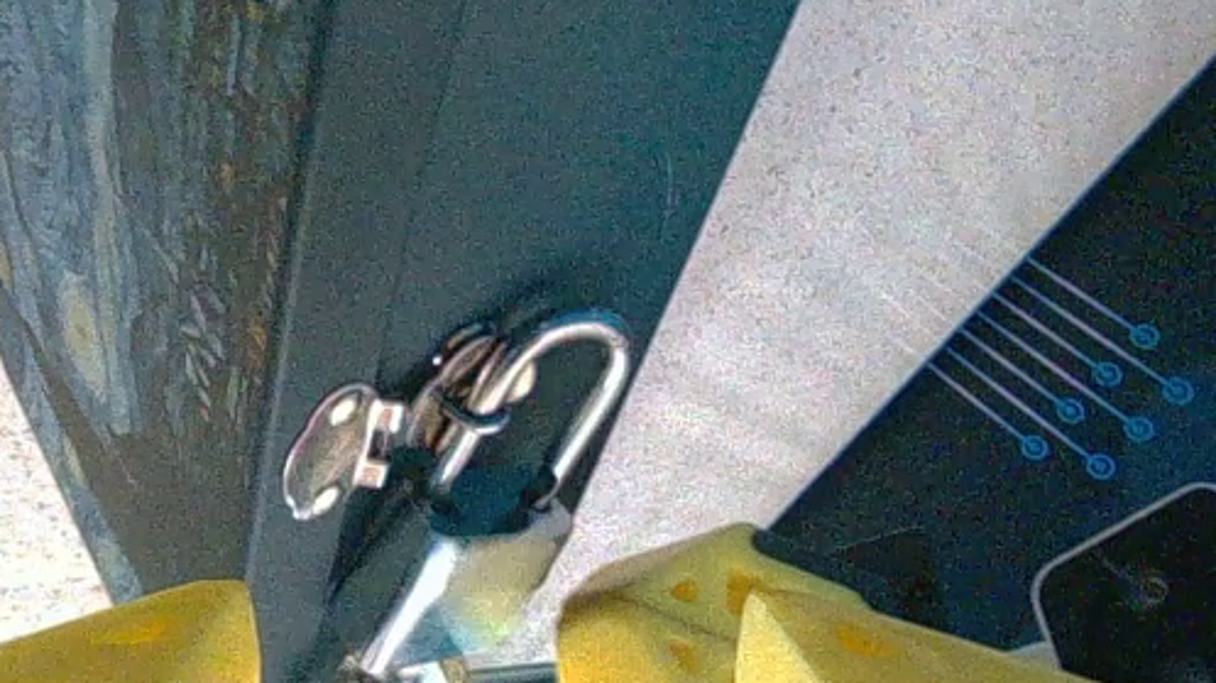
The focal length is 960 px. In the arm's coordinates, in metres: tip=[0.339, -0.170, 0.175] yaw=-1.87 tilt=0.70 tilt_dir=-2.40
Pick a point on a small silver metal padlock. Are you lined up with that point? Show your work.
Small silver metal padlock: pixel (502, 583)
Spot straight below the gripper: (316, 398)
Error right in the image ~ 0.018 m
Error up in the image ~ -0.045 m
Image right, in the arm's axes = (cos(yaw), sin(yaw)) = (cos(-1.87), sin(-1.87)) = (-0.295, -0.956)
Image up, in the arm's axes = (-sin(yaw), cos(yaw)) = (0.956, -0.295)
Move = error right * image right + error up * image up = 0.018 * (-0.295, -0.956) + (-0.045) * (0.956, -0.295) = (-0.048, -0.004) m
Target = tip + move = (0.339, -0.170) + (-0.048, -0.004) = (0.291, -0.174) m
Distance to move = sqrt((-0.048)**2 + (-0.004)**2) = 0.048 m
Lined up (within 0.02 m)? 0.048 >= 0.02, so no
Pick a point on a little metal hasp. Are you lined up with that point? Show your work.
Little metal hasp: pixel (348, 436)
Spot straight below the gripper: (316, 398)
Error right in the image ~ 0.003 m
Error up in the image ~ -0.010 m
Image right, in the arm's axes = (cos(yaw), sin(yaw)) = (cos(-1.87), sin(-1.87)) = (-0.295, -0.956)
Image up, in the arm's axes = (-sin(yaw), cos(yaw)) = (0.956, -0.295)
Move = error right * image right + error up * image up = 0.003 * (-0.295, -0.956) + (-0.010) * (0.956, -0.295) = (-0.010, 0.000) m
Target = tip + move = (0.339, -0.170) + (-0.010, 0.000) = (0.329, -0.170) m
Distance to move = sqrt((-0.010)**2 + 0.000**2) = 0.010 m
Lined up (within 0.02 m)? 0.010 < 0.02, so yes
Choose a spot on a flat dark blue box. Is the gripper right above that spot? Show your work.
Flat dark blue box: pixel (507, 20)
Spot straight below the gripper: (316, 398)
Error right in the image ~ 0.028 m
Error up in the image ~ 0.040 m
Image right, in the arm's axes = (cos(yaw), sin(yaw)) = (cos(-1.87), sin(-1.87)) = (-0.295, -0.956)
Image up, in the arm's axes = (-sin(yaw), cos(yaw)) = (0.956, -0.295)
Move = error right * image right + error up * image up = 0.028 * (-0.295, -0.956) + 0.040 * (0.956, -0.295) = (0.030, -0.039) m
Target = tip + move = (0.339, -0.170) + (0.030, -0.039) = (0.369, -0.209) m
Distance to move = sqrt(0.030**2 + (-0.039)**2) = 0.049 m
Lined up (within 0.02 m)? 0.049 >= 0.02, so no
